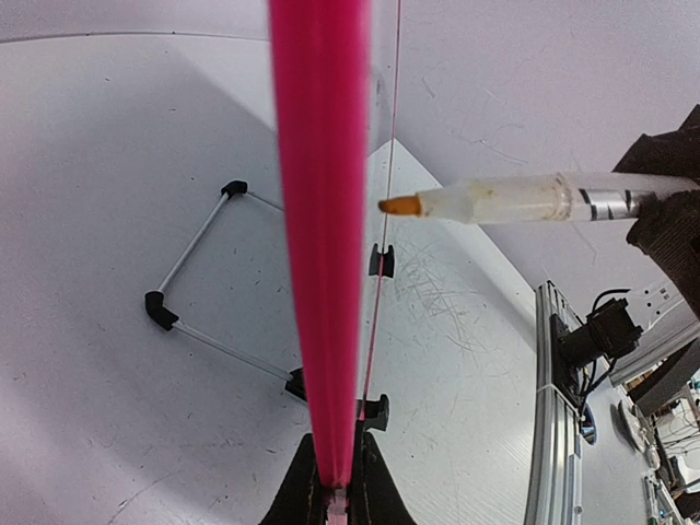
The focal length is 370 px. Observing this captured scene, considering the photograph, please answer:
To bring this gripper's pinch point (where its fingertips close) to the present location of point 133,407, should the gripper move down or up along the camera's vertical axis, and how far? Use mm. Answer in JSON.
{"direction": "down", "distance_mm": 28}

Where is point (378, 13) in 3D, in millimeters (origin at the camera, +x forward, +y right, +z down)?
(611, 74, -465)

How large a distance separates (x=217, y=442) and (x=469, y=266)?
0.443 m

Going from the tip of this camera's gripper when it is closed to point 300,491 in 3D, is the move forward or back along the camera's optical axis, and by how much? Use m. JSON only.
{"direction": "back", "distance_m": 0.029}

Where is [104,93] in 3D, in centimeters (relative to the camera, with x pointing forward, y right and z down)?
(28.2, -22.5, -15.4)

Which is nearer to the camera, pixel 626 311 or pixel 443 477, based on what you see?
pixel 443 477

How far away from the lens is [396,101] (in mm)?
673

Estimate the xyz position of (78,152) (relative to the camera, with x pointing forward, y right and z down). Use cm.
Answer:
(23.0, -20.2, -7.9)

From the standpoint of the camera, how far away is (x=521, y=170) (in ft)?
2.051

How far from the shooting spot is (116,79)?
0.997 ft

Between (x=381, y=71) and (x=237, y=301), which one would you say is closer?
(x=237, y=301)

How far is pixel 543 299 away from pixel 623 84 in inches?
17.09

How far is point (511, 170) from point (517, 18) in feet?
0.938

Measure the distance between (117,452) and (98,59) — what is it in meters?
0.377

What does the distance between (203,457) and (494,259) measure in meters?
0.578

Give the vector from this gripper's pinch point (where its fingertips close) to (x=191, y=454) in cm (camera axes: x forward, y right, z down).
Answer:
(7.5, -8.0, 5.4)

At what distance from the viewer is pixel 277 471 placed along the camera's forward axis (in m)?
0.191

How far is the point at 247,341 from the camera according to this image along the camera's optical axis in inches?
9.32

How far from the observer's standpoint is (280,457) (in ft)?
0.649

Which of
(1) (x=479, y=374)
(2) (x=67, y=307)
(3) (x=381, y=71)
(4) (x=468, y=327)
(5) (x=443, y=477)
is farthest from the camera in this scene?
(3) (x=381, y=71)

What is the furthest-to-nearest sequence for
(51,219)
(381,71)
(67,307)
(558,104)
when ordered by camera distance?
(381,71) → (558,104) → (51,219) → (67,307)

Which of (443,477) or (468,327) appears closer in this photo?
(443,477)

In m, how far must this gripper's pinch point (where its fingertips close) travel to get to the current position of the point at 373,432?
0.174

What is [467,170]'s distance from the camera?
67.0cm

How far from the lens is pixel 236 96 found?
0.422 metres

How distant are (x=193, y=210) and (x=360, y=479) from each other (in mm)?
251

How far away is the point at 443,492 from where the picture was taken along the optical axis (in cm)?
24.7
